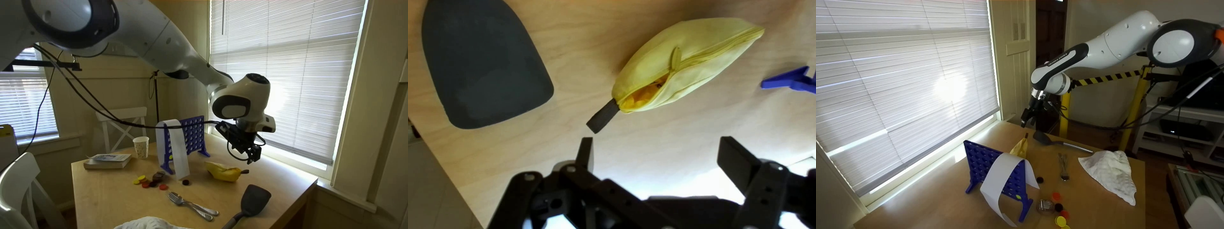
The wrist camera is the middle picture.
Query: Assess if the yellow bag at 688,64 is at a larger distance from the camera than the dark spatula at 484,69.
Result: yes
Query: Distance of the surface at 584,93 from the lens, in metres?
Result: approximately 0.29 metres
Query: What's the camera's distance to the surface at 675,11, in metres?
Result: approximately 0.27 metres
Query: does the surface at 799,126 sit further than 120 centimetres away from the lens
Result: no
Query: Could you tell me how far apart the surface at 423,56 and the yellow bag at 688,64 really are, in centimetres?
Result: approximately 26 centimetres
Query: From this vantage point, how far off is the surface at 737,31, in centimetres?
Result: approximately 27 centimetres
